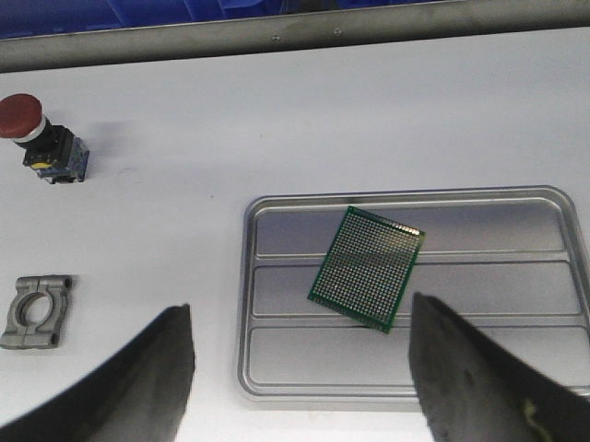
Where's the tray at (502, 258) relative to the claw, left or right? Right, no doubt.
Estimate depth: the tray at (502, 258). It's about 31.4 cm away.
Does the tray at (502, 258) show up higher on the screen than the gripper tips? Yes.
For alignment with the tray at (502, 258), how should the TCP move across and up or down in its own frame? It's 14.3 cm to the right and 7.0 cm down.
